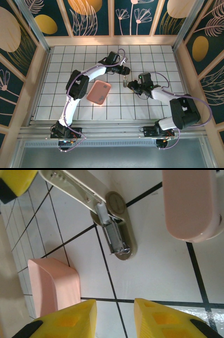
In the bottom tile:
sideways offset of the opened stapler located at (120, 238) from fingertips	right 6 millimeters
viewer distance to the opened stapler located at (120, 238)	131 millimeters
